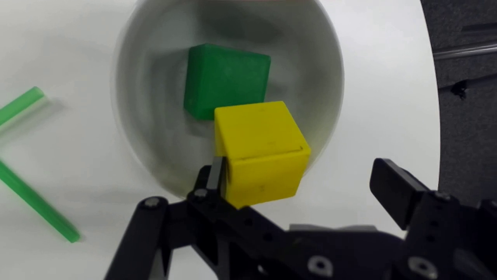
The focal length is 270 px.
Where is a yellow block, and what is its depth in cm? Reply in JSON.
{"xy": [264, 140], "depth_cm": 15.0}
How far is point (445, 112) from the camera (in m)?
1.567
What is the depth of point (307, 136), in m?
0.217
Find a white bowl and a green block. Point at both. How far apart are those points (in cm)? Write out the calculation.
White bowl: pixel (130, 74), depth ≈ 15.9 cm
Green block: pixel (229, 81), depth ≈ 18.2 cm
Offset in the image plane ≈ 5.8 cm
Depth offset = 18.2 - 15.9 = 2.3 cm
Distance = sqrt(offset in the image plane^2 + depth offset^2) = sqrt(5.8^2 + 2.3^2) = 6.2 cm
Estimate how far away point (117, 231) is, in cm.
24.0
